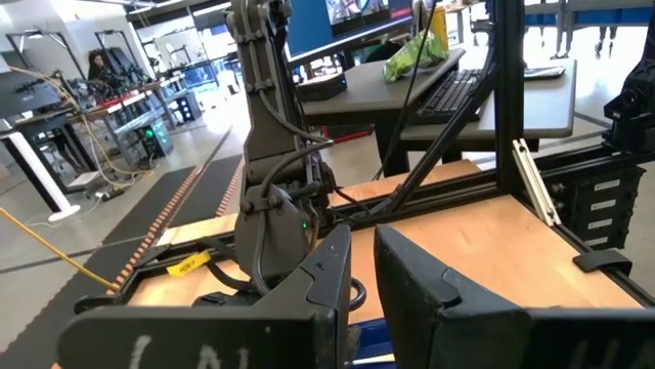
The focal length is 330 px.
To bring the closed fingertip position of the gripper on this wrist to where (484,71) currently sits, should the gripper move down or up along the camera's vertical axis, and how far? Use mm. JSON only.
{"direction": "up", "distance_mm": 201}

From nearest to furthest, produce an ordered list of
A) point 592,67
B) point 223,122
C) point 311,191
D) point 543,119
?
point 311,191, point 543,119, point 592,67, point 223,122

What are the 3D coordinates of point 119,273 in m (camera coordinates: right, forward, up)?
(-1.384, 2.154, -0.557)

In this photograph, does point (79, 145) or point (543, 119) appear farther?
point (79, 145)

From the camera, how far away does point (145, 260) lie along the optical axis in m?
0.643

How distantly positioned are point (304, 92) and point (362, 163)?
187.5 cm

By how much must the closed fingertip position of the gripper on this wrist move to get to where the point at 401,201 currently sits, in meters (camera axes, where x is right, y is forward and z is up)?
(0.120, 0.497, -0.005)

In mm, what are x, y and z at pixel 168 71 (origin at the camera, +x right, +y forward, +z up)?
(-2365, 4809, 1705)

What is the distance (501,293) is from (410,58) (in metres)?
0.711

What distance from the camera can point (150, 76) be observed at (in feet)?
15.487

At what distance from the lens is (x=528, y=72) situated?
0.959m

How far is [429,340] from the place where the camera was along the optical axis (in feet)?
0.203

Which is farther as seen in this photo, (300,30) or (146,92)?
(146,92)

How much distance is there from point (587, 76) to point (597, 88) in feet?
1.313

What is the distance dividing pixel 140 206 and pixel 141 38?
2895 mm

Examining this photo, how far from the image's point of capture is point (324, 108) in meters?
0.891

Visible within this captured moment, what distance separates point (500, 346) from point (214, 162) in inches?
155.88

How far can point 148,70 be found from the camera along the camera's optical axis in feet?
15.489

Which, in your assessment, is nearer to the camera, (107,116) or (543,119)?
(543,119)

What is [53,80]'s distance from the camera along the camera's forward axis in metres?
3.552

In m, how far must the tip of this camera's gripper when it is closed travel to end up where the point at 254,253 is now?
0.183

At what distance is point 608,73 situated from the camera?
10.187 ft

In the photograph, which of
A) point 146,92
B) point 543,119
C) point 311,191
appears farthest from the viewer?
point 146,92

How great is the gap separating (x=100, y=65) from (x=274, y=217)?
202.85 inches

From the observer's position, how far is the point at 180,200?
3010mm

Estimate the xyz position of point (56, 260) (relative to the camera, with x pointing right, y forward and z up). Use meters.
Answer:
(-2.139, 2.564, -0.568)

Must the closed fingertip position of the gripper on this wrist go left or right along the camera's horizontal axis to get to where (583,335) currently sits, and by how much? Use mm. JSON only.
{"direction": "right", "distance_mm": 17}
